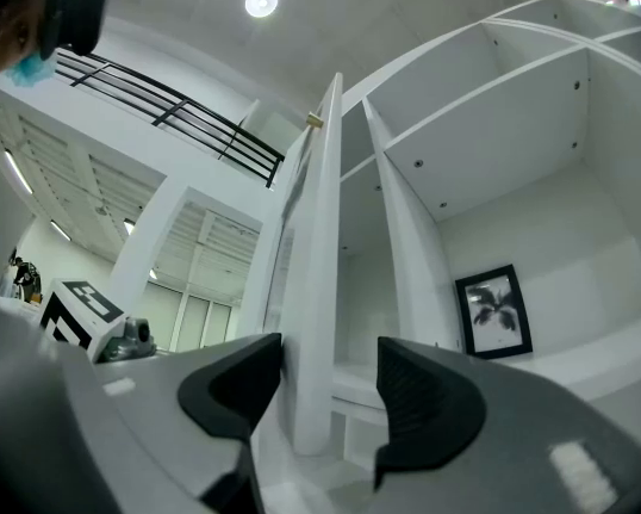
Work out how far the spot at pixel [409, 326] is from the camera's viewpoint. Answer: 0.13 meters
Range to the spot at pixel [236, 293]? Answer: 4.95 meters
Would you say the spot at pixel [217, 138] lies more than 4 meters from where the camera is? Answer: No
Pick the farther one: the spot at pixel [344, 254] or the spot at pixel [274, 174]. Answer: The spot at pixel [274, 174]
What distance separates the spot at pixel [445, 323] from the spot at pixel [224, 258]? Answer: 3.14 meters
the camera and the spot at pixel [445, 323] less than 0.1 meters apart? Answer: No
Quick check: how far is the spot at pixel [236, 293] from the spot at pixel [217, 138]? Answer: 4.21 meters
Is the spot at pixel [224, 258] less than 6 meters away from where the picture was taken? Answer: Yes
